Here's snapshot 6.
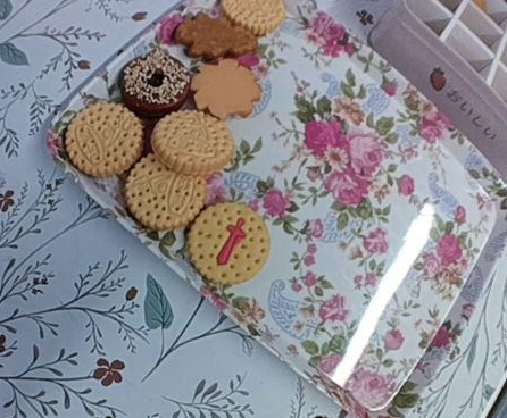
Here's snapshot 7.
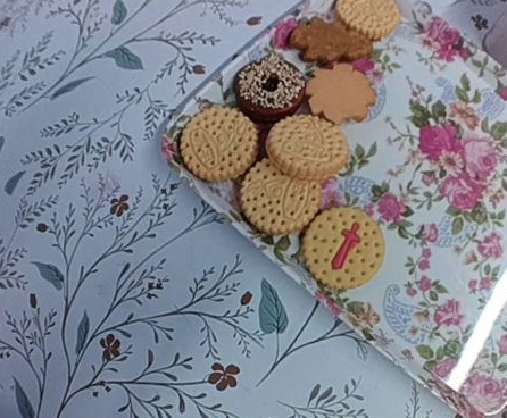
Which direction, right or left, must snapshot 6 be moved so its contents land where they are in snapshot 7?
right
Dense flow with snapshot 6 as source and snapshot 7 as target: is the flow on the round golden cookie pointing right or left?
right
